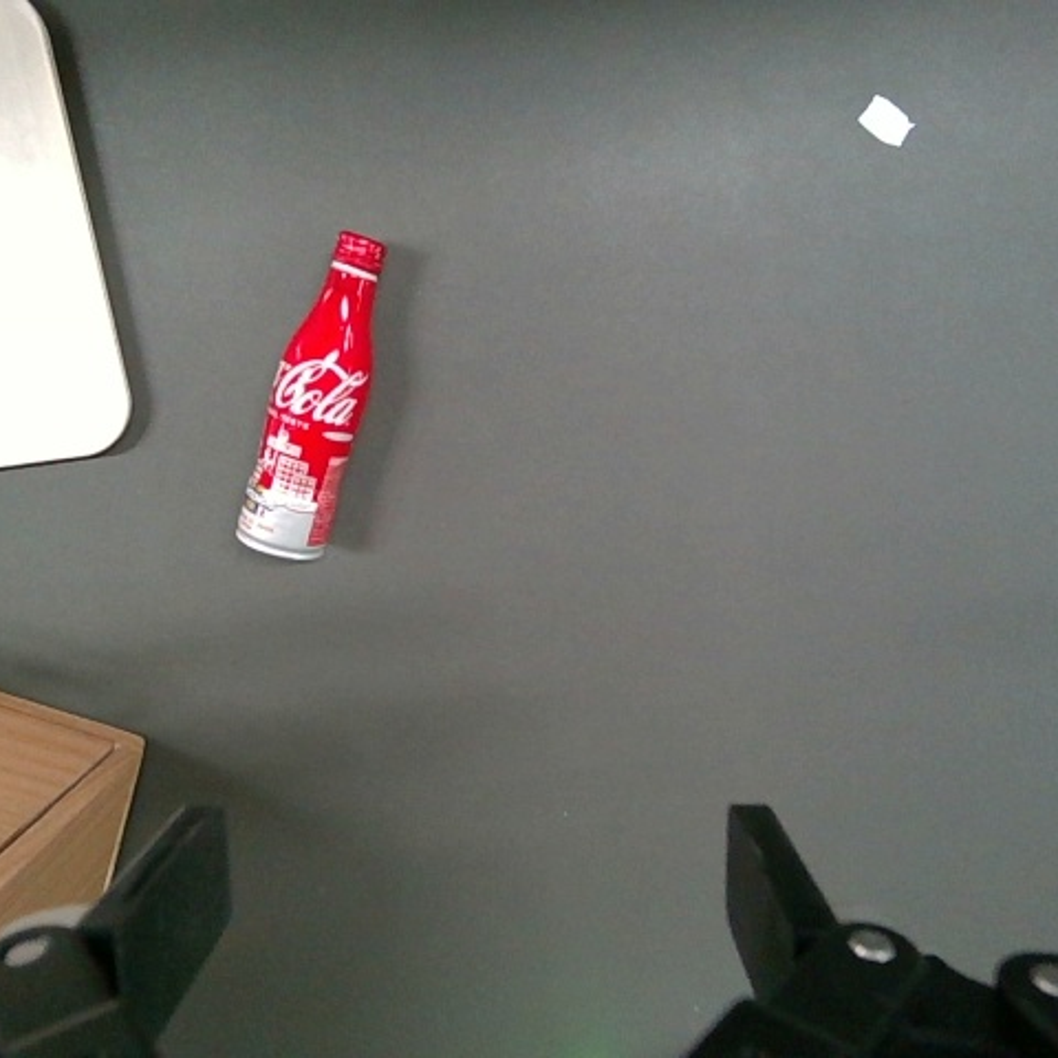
In a 1x2 grid whose cells are indexed by decreasing x, which cell contains the coke bottle near (327, 364), column 1 or column 0? column 1
If the coke bottle near (327, 364) were pushed a little toward the left edge of the frame, would it get farther from the centre? yes
